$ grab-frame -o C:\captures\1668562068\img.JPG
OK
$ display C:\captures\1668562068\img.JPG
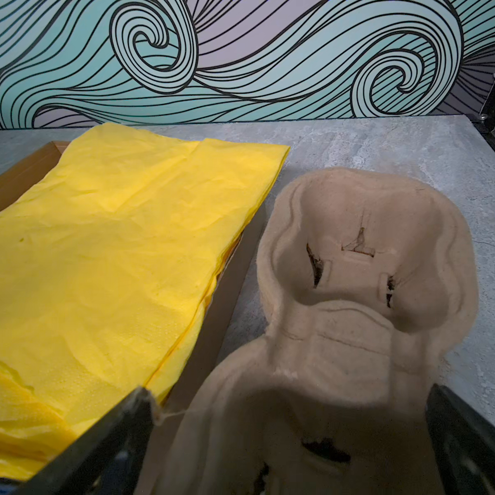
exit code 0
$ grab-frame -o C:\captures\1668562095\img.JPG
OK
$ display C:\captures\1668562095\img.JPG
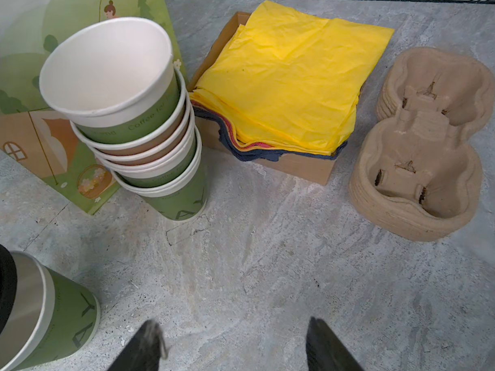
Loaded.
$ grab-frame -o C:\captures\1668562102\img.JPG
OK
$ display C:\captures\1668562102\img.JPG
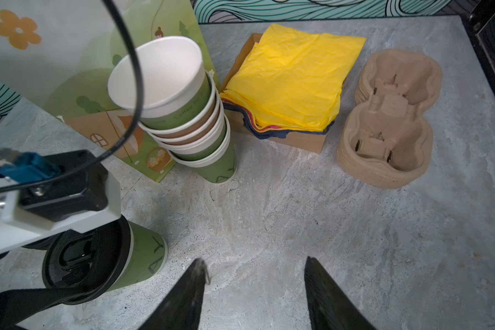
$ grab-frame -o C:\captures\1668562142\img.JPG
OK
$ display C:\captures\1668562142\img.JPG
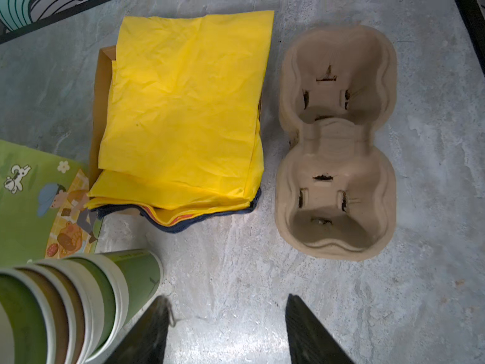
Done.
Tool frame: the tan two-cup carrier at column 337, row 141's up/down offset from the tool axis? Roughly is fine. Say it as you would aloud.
Three centimetres up.

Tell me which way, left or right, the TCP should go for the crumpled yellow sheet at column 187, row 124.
Left.

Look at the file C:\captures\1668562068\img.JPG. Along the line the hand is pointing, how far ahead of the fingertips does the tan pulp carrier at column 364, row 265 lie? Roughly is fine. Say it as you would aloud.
Nine centimetres.

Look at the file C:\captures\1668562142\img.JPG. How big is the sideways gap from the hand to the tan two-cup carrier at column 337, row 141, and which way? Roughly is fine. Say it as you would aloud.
Eleven centimetres right.

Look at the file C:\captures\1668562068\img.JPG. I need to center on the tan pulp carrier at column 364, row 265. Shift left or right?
Right.

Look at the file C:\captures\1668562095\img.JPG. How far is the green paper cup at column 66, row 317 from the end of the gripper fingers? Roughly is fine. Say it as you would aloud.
Twenty-one centimetres.

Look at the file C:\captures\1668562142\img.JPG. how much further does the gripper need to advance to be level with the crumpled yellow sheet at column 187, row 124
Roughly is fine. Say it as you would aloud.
Twenty-one centimetres.

